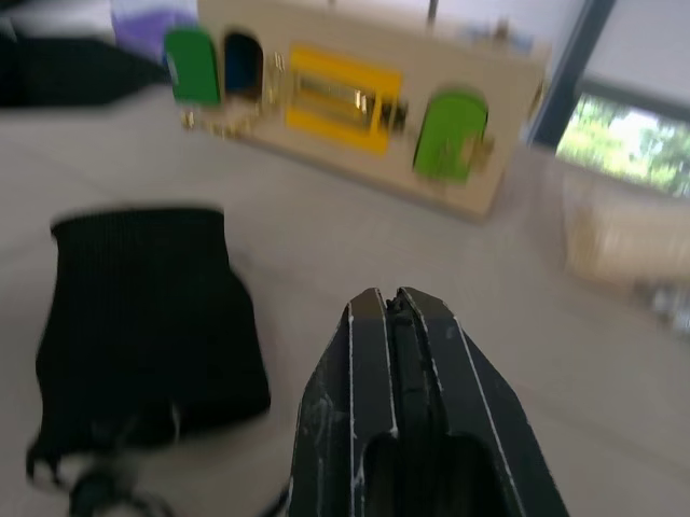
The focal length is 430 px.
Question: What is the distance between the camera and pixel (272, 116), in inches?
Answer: 15.4 in.

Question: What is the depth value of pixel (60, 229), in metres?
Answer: 0.224 m.

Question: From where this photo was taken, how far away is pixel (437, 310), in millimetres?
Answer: 80 mm.

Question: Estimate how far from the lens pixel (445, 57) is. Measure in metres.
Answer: 0.308 m.

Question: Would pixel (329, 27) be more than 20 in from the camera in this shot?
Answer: No.

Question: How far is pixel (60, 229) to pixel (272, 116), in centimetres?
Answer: 22.1 cm.

